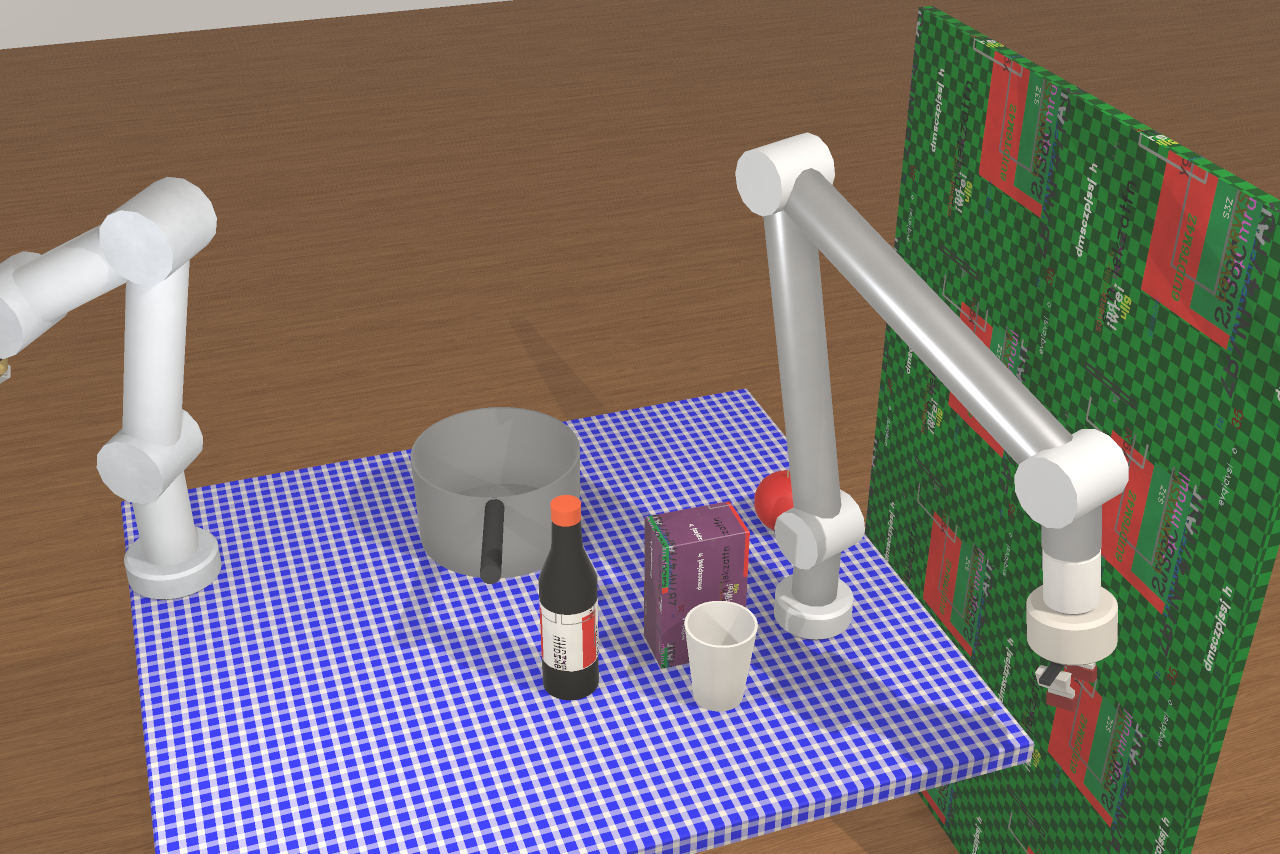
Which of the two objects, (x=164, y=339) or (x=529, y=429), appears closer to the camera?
(x=164, y=339)

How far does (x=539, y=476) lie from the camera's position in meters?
1.877

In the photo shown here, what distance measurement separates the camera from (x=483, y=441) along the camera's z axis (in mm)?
1860

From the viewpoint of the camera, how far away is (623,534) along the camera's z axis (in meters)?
1.811

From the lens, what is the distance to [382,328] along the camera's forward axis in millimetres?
3626

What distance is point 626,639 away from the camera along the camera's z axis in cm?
164.4

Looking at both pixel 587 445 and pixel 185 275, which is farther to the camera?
pixel 587 445

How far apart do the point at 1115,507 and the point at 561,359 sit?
6.455 ft

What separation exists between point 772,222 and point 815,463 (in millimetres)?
262

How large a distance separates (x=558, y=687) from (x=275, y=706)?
296 mm

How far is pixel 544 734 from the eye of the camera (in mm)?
1517

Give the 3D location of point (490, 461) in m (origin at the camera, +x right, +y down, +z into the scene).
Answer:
(-0.189, 0.044, 1.877)

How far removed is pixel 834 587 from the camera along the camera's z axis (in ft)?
5.366

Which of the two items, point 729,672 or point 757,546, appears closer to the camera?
point 729,672

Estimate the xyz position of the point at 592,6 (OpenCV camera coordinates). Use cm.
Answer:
(-19.0, -167.8, 592.7)

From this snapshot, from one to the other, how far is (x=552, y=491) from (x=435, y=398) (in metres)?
1.687

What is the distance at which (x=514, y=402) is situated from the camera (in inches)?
131.17
